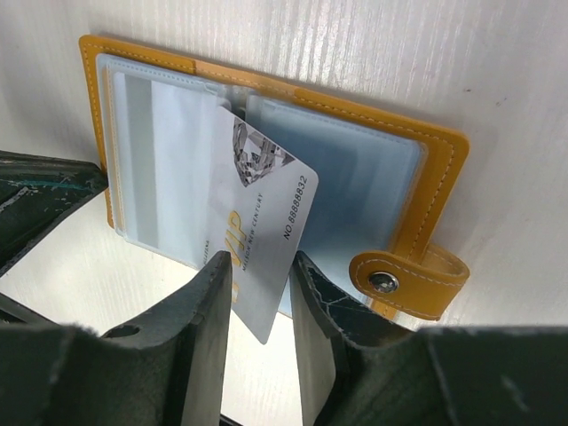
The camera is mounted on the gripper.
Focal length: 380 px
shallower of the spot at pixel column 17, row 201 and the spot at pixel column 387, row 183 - The spot at pixel column 387, row 183.
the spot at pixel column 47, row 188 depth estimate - 7.1 inches.
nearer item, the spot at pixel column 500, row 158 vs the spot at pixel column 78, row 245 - The spot at pixel column 500, row 158.
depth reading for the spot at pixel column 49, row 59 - 7.1 inches.
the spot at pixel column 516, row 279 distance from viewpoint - 5.3 inches.
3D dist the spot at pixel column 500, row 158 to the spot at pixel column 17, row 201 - 7.8 inches.
